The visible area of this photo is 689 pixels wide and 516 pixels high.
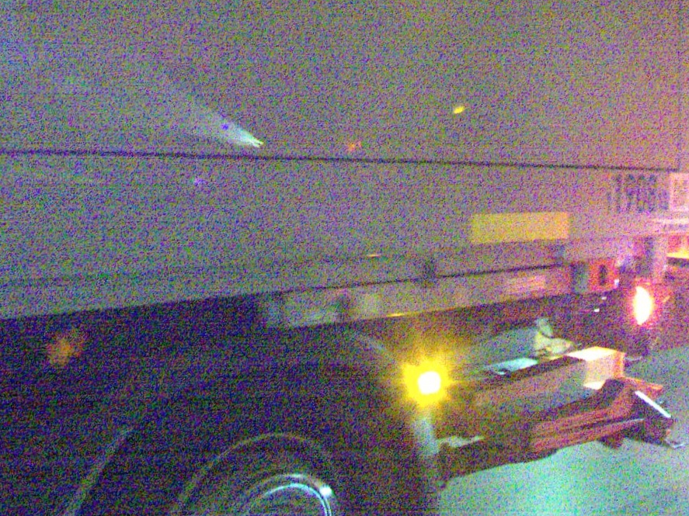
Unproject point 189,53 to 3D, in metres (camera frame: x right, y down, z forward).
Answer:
(-0.37, -0.47, 1.85)

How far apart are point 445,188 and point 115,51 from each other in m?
1.03

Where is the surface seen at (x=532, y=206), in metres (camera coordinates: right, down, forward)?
(0.65, -0.17, 2.59)

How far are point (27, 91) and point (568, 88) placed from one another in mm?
1806

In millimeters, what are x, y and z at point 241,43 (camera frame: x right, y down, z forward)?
(-253, -519, 1919)

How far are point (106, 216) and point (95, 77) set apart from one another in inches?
11.6

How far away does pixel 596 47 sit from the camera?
273 centimetres

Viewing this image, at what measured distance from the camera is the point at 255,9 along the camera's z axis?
76.8 inches

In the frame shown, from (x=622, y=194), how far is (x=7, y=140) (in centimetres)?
215

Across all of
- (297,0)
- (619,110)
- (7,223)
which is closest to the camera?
(7,223)

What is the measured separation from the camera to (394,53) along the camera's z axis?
2.20m

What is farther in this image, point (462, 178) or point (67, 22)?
point (462, 178)

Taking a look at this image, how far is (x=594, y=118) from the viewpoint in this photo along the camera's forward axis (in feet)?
9.08

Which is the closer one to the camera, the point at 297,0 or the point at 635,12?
the point at 297,0

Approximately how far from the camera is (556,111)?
2642 millimetres

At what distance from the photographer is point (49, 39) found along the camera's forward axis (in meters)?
1.67

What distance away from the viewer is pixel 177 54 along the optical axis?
183 centimetres

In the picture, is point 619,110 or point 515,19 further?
point 619,110

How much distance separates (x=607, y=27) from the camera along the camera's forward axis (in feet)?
9.12

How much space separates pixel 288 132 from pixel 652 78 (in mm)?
1721

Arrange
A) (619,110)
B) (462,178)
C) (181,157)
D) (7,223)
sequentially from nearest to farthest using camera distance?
(7,223) < (181,157) < (462,178) < (619,110)

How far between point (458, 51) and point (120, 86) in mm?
1085

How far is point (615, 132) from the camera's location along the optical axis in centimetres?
281
